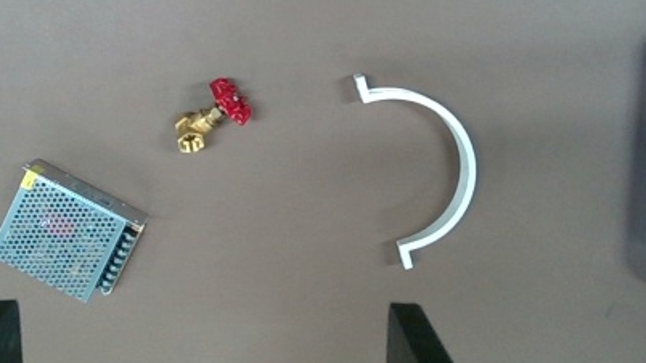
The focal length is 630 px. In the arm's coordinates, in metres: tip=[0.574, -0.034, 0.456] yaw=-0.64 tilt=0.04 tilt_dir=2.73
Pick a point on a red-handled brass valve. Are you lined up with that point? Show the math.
Red-handled brass valve: pixel (214, 114)
Going straight down, the gripper lands at: (252, 118)
Offset right in the image ≈ -0.035 m
Offset up in the image ≈ 0.007 m
Image right, in the arm's axes = (cos(yaw), sin(yaw)) = (cos(-0.64), sin(-0.64)) = (0.802, -0.597)
Image up, in the arm's axes = (-sin(yaw), cos(yaw)) = (0.597, 0.802)
Move = offset right × image right + offset up × image up = -0.035 × (0.802, -0.597) + 0.007 × (0.597, 0.802) = (-0.024, 0.027) m
Goal = tip + move = (0.574, -0.034) + (-0.024, 0.027) = (0.550, -0.007) m
Distance to move = √((-0.024)² + 0.027²) = 0.036 m
Lined up (within 0.02 m)? 0.036 ≥ 0.02, so no
